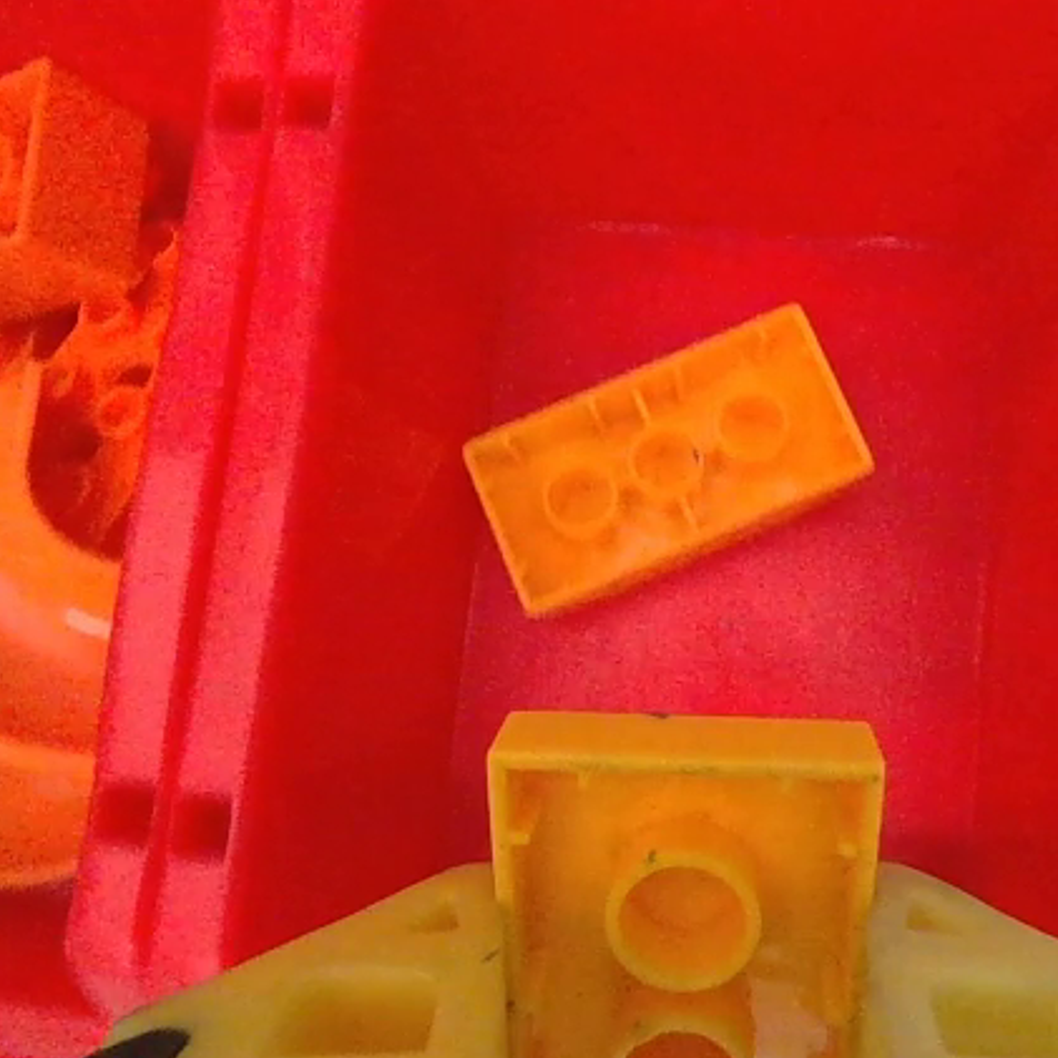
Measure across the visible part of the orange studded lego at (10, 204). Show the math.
Real size ~ 4.1 cm
Opposite edges: (10, 76), (10, 320)
Size in the image = 320 - 76 = 244 px
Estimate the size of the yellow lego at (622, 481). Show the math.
Real size ~ 6.4 cm
Opposite edges: (496, 535), (838, 389)
Size in the image = sqrt((838 - 496)**2 + (535 - 389)**2) = 372 px
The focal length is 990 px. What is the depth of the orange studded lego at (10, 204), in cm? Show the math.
Depth = focal length * real size / size in the image = 990 * 4.1 / 244 = 16.6 cm
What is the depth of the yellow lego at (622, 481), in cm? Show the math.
Depth = focal length * real size / size in the image = 990 * 6.4 / 372 = 17.0 cm
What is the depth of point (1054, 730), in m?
0.144
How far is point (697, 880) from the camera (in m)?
0.079
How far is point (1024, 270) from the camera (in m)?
0.174
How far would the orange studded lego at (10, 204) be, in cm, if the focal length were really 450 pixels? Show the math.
Depth = focal length * real size / size in the image = 450 * 4.1 / 244 = 7.6 cm
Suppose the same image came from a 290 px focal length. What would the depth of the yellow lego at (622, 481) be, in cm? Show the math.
Depth = focal length * real size / size in the image = 290 * 6.4 / 372 = 5.0 cm
